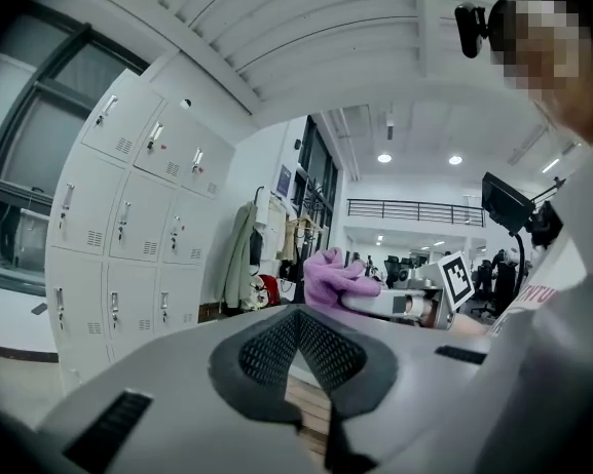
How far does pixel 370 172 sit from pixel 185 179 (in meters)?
6.86

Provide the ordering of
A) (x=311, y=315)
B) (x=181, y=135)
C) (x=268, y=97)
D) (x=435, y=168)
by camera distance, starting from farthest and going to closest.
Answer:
(x=435, y=168) → (x=268, y=97) → (x=181, y=135) → (x=311, y=315)

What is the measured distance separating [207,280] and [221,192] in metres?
0.94

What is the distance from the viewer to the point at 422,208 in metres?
4.99

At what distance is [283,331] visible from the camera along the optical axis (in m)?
0.09

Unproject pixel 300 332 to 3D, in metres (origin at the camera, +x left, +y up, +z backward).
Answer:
(-0.003, -0.068, -0.100)

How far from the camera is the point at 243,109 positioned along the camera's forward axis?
1.50 m

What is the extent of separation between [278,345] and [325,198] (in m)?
4.90

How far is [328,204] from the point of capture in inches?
198.71

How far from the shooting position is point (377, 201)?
225.37 inches

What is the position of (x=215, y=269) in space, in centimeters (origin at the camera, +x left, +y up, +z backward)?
(84.8, -34.5, -150.9)

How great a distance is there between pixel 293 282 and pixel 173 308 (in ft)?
5.71

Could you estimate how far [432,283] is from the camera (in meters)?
0.15

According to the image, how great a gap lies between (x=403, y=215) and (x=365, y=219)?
1515mm

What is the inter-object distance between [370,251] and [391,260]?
11.310 feet

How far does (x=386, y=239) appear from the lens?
20.435 feet

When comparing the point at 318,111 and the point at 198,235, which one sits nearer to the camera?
the point at 198,235

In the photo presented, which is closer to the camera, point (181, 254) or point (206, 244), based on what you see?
point (181, 254)

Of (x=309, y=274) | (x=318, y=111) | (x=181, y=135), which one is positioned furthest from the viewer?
(x=318, y=111)

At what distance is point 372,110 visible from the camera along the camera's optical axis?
3.31 metres

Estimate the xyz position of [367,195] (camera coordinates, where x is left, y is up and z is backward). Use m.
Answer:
(-2.911, 1.696, -5.909)

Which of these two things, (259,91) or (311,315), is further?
(259,91)

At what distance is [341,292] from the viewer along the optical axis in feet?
0.57
